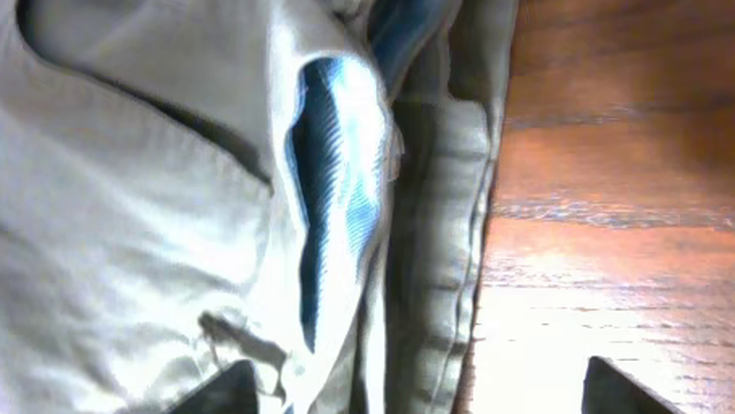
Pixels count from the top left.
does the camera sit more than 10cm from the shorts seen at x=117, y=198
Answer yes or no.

yes

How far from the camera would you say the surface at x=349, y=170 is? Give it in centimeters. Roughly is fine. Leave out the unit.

14

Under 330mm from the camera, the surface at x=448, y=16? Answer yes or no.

yes

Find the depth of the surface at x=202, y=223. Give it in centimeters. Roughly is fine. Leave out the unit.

20

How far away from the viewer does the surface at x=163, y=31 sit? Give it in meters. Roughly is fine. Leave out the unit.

0.20

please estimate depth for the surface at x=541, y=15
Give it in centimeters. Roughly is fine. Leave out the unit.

14

